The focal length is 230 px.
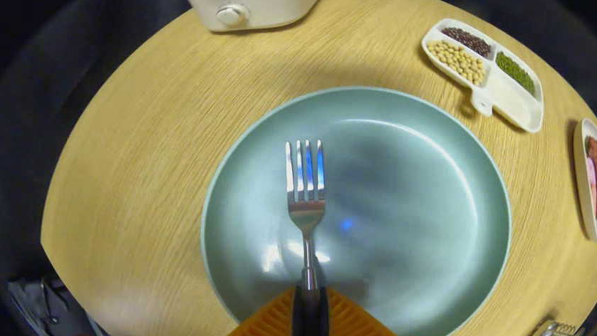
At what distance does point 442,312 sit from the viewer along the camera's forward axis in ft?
0.374

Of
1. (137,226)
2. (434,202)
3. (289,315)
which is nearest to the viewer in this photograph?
(289,315)

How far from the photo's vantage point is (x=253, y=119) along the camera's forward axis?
19.9 centimetres

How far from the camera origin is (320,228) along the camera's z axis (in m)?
0.157

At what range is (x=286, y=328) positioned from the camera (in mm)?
82

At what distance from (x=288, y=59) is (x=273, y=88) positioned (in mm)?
51

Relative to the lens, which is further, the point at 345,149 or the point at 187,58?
the point at 187,58

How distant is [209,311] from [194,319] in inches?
1.03

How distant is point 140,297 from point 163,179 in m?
0.146

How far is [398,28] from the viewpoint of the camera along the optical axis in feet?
0.756

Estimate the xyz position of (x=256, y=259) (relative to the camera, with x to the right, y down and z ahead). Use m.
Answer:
(-0.031, 0.074, 0.153)

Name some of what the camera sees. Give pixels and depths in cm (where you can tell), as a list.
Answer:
- pale green plate (456, 166): 15.1 cm
- desk (149, 144): 21.0 cm
- fork (305, 198): 15.5 cm
- small plate (595, 176)

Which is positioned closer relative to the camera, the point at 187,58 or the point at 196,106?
the point at 196,106

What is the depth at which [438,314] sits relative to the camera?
0.115 m

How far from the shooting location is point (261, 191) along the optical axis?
0.548ft

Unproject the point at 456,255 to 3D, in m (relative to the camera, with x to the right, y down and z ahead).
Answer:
(0.118, 0.072, 0.134)

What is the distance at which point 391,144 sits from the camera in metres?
0.167

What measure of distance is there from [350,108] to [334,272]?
0.139 meters
